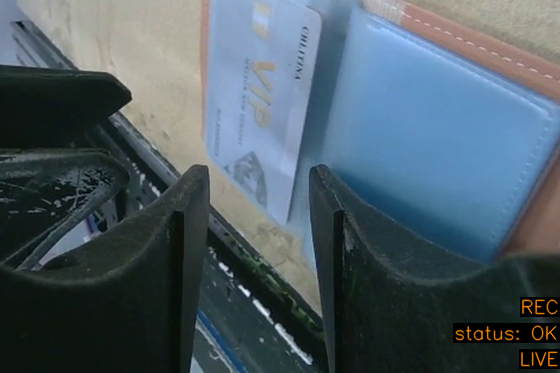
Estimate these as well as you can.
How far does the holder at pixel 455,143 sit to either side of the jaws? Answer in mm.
46 right

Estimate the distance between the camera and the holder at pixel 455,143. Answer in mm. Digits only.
108

